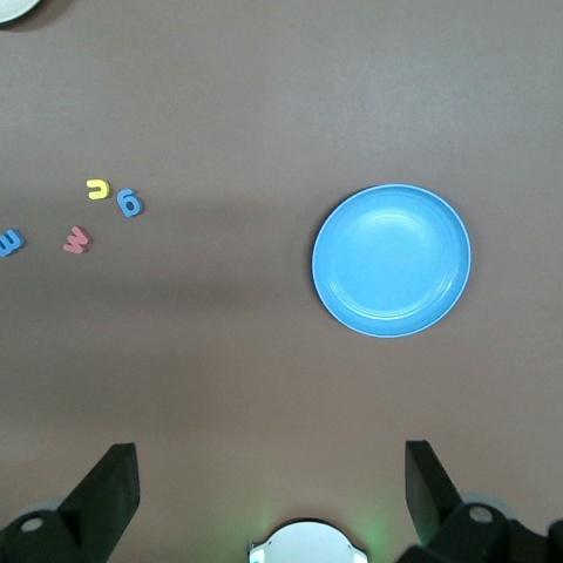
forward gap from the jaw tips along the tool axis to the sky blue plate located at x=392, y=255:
0.424 m.
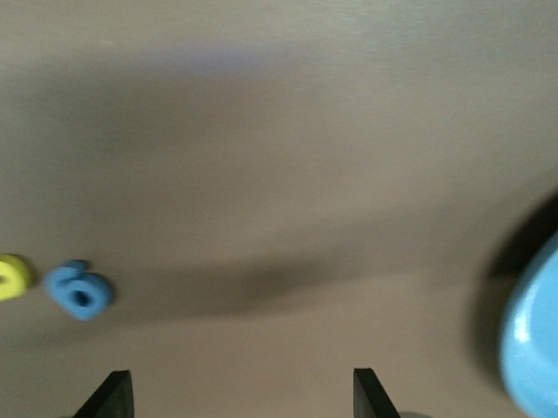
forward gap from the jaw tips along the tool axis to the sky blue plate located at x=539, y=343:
0.069 m.
